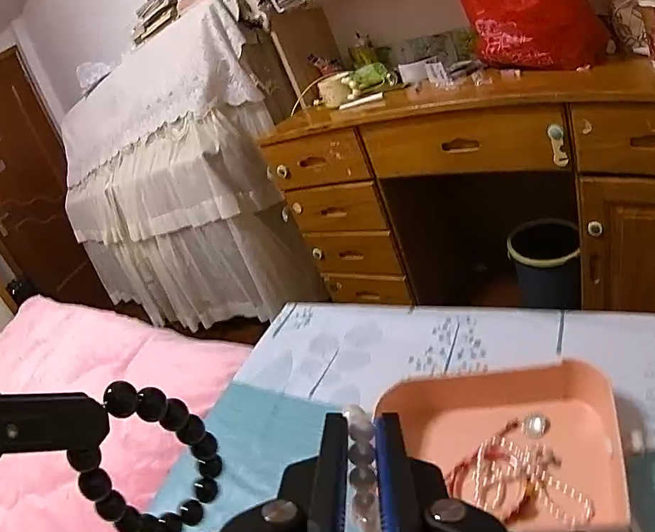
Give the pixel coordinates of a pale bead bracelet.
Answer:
[361, 462]

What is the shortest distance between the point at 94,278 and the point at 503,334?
134.04 inches

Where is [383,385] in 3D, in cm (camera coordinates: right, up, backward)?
(5.2, -11.0, -38.7)

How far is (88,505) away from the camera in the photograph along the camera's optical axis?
559 mm

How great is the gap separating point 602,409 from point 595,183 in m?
0.681

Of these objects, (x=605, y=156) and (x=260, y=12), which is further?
(x=260, y=12)

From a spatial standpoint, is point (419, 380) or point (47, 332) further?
point (47, 332)

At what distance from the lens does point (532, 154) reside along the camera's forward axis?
0.815 meters

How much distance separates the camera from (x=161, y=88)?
4.554 feet

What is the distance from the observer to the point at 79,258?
9.977 ft

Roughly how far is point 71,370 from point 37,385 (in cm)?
15.9

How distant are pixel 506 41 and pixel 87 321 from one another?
1338 millimetres

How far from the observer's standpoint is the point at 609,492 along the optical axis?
0.213 m

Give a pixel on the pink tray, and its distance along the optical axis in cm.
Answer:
(585, 392), 27.3 cm

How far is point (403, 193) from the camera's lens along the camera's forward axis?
1.178 meters

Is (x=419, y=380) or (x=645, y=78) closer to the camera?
(x=419, y=380)

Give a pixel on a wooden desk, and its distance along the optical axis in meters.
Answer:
[500,135], 0.831 meters

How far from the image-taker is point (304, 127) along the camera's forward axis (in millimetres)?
1113

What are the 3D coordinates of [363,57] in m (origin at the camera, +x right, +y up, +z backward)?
(0.108, 0.707, -1.344)

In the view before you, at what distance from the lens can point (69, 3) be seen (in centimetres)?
198.2
